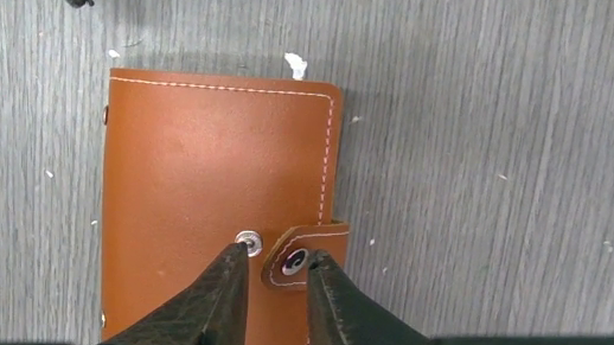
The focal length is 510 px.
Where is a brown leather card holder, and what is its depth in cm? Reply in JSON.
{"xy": [219, 161], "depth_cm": 16.0}
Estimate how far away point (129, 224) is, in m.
0.167
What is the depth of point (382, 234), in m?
0.187
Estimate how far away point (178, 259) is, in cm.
16.8
